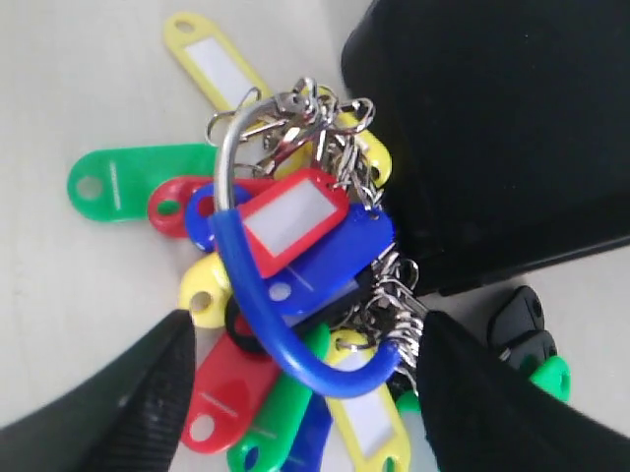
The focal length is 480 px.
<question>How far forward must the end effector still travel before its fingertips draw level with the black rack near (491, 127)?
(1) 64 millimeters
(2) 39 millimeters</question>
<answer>2</answer>
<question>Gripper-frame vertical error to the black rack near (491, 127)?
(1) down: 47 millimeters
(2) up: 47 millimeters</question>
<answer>2</answer>
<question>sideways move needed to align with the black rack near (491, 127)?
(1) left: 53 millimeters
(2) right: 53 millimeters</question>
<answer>2</answer>
